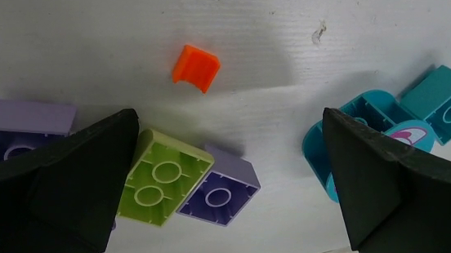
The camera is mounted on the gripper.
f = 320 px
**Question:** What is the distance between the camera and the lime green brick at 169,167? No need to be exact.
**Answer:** The lime green brick at 169,167 lies at roughly 15 cm from the camera.

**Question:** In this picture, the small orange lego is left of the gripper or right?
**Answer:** The small orange lego is positioned to the gripper's left.

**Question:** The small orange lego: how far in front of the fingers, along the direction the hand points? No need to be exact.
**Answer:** Moving straight along its axis, the tool tip reaches the level of the small orange lego after 1 cm.

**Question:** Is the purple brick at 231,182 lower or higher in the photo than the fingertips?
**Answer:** The purple brick at 231,182 is lower in the photo.

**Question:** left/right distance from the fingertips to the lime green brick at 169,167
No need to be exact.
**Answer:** With respect to the gripper tips, the lateral displacement of the lime green brick at 169,167 is 3 cm to the left.

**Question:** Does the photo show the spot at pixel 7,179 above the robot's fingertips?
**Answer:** No.

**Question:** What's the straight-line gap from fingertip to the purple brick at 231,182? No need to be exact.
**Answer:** Right now, the purple brick at 231,182 is 4 cm from the gripper tips.

